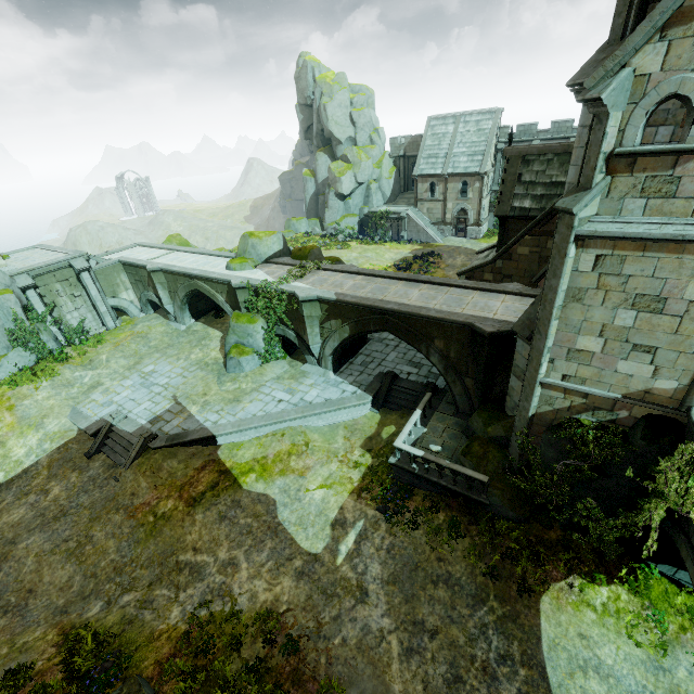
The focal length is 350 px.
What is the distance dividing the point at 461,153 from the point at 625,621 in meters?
43.7

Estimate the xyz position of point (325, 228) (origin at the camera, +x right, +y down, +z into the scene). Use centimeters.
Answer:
(-299, -1680, 4909)

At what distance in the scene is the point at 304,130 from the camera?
176 feet

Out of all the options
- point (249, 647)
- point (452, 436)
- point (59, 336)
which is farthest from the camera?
point (59, 336)

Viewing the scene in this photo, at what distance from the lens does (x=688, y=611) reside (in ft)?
32.7

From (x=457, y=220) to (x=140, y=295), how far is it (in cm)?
3617

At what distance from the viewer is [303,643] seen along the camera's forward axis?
10.8 meters

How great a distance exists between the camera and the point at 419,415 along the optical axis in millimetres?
15742

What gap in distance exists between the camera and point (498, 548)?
11.9 meters

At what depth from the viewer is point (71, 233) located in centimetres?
7225

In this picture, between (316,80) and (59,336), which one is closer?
(59,336)

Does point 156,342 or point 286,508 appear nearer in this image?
point 286,508

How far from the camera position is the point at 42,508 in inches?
607

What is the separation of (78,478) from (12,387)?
332 inches

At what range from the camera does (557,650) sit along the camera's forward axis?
9.80 m

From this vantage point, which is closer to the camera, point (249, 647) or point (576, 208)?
point (576, 208)

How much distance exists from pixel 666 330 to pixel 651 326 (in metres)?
0.30

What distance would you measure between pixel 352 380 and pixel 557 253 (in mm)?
12574

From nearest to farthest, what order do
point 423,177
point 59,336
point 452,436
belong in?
point 452,436 → point 59,336 → point 423,177

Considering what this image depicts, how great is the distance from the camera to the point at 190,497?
597 inches

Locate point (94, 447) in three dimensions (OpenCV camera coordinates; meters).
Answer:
(-13.00, 5.17, 17.89)

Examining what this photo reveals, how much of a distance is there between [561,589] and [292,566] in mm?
8866

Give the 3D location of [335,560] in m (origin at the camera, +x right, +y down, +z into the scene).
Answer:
(-0.42, 7.82, 12.74)
